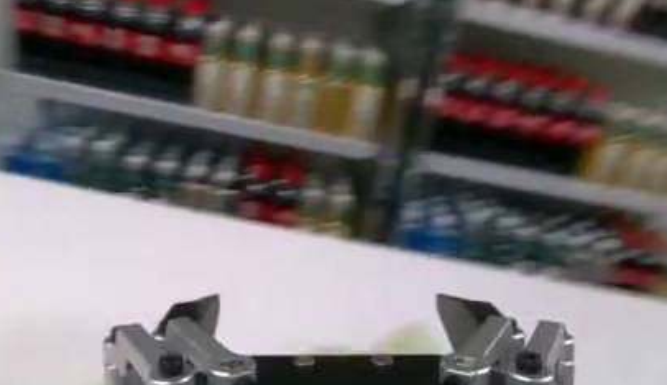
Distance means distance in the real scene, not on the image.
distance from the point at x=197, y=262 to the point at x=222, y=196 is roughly 0.8 metres
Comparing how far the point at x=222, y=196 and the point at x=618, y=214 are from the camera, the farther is the point at x=618, y=214.
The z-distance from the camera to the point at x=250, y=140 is 1.5 metres.
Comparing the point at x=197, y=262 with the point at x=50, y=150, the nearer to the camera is the point at x=197, y=262.
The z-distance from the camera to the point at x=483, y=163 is 1.3 metres.
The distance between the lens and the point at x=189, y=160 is 1.3 metres.
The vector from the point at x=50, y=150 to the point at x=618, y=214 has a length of 1.5 metres.
